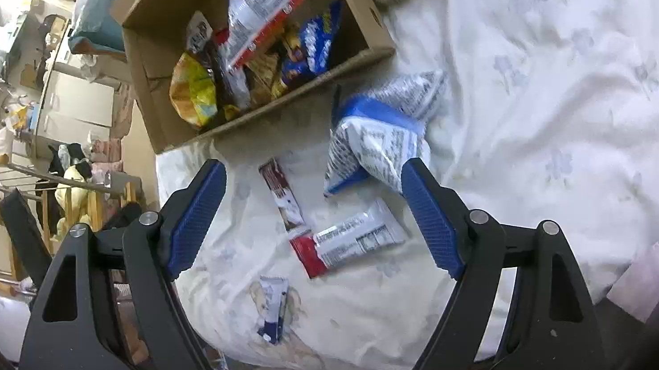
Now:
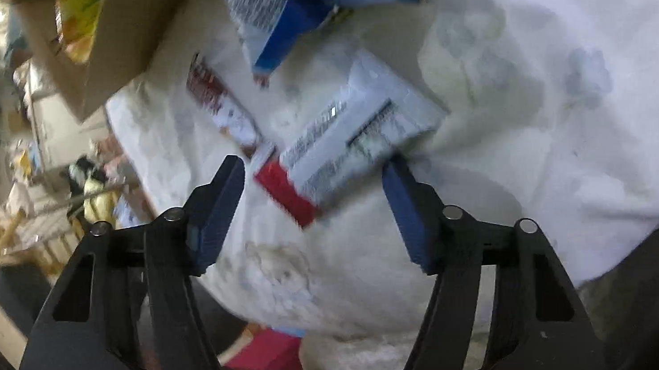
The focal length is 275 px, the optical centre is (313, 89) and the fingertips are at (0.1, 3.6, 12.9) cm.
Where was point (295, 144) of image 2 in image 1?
[326, 231]
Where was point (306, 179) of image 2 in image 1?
[326, 251]
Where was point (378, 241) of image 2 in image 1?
[355, 296]
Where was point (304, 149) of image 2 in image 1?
[331, 236]
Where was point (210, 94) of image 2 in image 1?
[278, 184]
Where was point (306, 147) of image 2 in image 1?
[332, 235]
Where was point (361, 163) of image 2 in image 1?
[360, 250]
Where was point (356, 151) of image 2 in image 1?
[360, 243]
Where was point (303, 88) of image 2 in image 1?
[340, 204]
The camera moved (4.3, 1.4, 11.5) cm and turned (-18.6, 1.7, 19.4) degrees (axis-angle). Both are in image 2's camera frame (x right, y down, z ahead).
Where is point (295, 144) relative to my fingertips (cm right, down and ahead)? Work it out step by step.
Same point in image 1: (326, 231)
Lens distortion: too large to triangulate
Estimated depth ≈ 13.6 cm
Right of the camera = (x − centre x) × depth / focal length = (295 − 313) × 13.6 / 275 = -0.9 cm
Down from the camera = (y − centre y) × depth / focal length = (144 − 89) × 13.6 / 275 = 2.7 cm
From the fingertips = (right, down, depth) − fingertips = (-0.9, 2.7, 13.6) − (0.1, 3.6, 12.9) = (-1.0, -0.9, 0.7) cm
Between the fingers? maybe
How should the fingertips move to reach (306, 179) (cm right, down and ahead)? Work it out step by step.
Same point in image 1: (326, 251)
Lens distortion: too large to triangulate
Estimated depth ≈ 13.0 cm
Right of the camera = (x − centre x) × depth / focal length = (306 − 313) × 13.0 / 275 = -0.3 cm
Down from the camera = (y − centre y) × depth / focal length = (179 − 89) × 13.0 / 275 = 4.3 cm
From the fingertips = (right, down, depth) − fingertips = (-0.3, 4.3, 13.0) − (0.1, 3.6, 12.9) = (-0.4, 0.7, 0.1) cm
Between the fingers? yes
